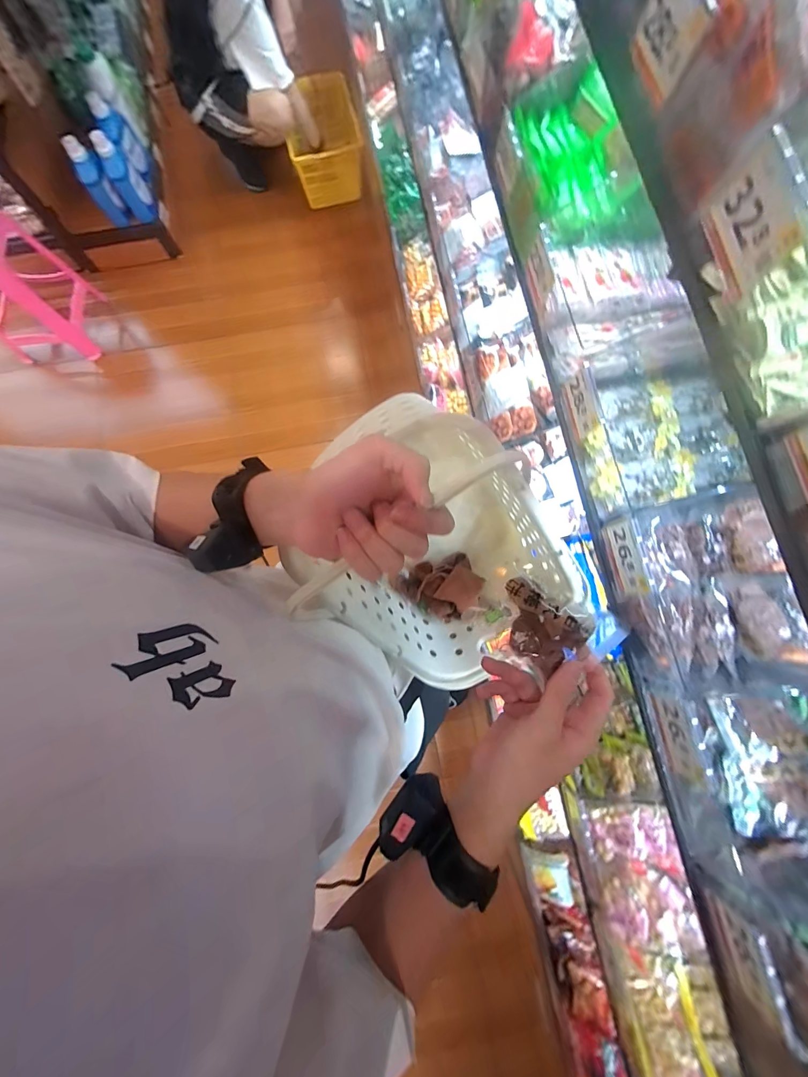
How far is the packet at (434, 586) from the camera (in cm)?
58.1
